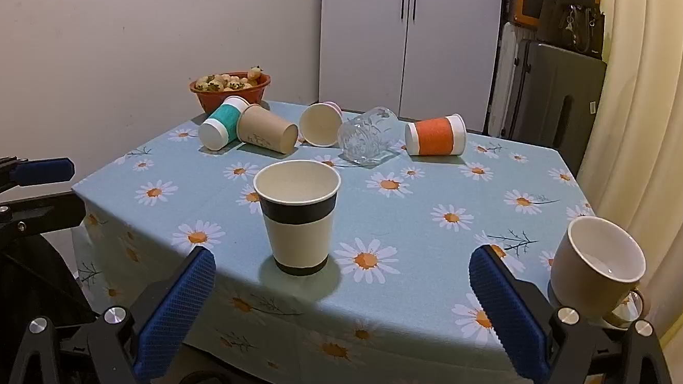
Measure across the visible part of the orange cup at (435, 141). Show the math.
Actual span ≈ 6.0 cm
Opposite edges: (435, 119), (436, 155)
Apparent span = sqrt((436 - 435)^2 + (155 - 119)^2) = 36 px
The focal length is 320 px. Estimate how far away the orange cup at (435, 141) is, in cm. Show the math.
Depth = focal length * actual span / apparent span = 320 * 6.0 / 36 = 53.3 cm
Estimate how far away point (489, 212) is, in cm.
38.3
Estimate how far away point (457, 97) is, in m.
1.66
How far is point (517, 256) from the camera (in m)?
0.30
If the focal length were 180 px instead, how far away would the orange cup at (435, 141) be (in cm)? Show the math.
Depth = focal length * actual span / apparent span = 180 * 6.0 / 36 = 30.0 cm
